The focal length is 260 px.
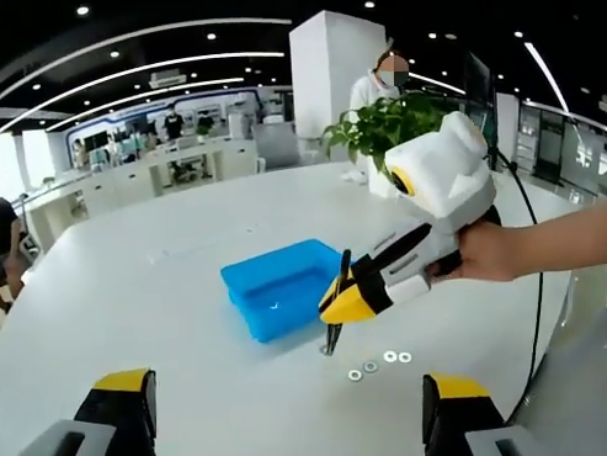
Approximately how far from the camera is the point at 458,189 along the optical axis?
0.16m

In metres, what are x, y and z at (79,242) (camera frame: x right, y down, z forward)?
(-0.726, 0.030, 0.612)

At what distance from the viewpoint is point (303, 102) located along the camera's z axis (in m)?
3.14

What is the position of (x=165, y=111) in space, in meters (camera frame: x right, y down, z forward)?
(-2.663, -2.350, 4.230)

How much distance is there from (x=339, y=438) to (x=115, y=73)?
5100 mm

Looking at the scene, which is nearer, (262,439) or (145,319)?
(262,439)

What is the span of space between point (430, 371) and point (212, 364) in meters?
0.26

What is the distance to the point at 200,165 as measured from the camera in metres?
4.29

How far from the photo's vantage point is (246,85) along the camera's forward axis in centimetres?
485.3

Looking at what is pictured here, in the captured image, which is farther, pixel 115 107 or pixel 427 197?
pixel 115 107

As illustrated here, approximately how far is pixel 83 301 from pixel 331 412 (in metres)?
0.49

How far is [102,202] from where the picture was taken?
6.407 feet

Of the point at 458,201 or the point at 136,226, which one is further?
the point at 136,226

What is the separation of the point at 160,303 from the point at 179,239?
0.25 meters

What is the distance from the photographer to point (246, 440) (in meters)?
0.18

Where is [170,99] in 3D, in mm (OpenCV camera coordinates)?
(-2663, -2696, 4348)

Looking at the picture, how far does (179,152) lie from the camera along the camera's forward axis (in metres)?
2.45

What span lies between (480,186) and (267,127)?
255.9 centimetres

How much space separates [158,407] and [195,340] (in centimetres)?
11.0

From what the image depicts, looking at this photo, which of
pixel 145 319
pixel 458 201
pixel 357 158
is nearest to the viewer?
pixel 458 201

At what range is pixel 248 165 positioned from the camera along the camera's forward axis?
257.6cm

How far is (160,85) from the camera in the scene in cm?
398.9

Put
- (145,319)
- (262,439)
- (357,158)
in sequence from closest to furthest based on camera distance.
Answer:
(262,439) < (145,319) < (357,158)
